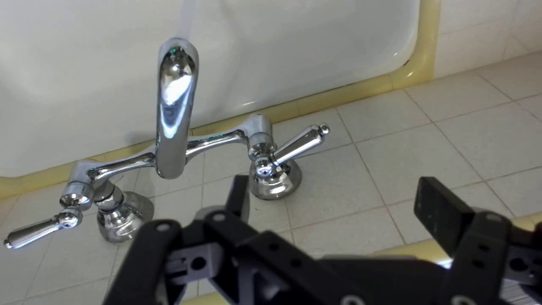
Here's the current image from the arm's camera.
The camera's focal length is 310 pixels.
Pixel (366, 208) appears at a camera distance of 0.348 m.
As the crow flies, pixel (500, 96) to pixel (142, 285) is 0.504 m.
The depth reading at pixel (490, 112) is 0.412 m.
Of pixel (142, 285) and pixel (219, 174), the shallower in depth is pixel (142, 285).
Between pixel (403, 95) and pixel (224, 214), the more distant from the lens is pixel (403, 95).
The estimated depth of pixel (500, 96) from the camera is 0.429 m.
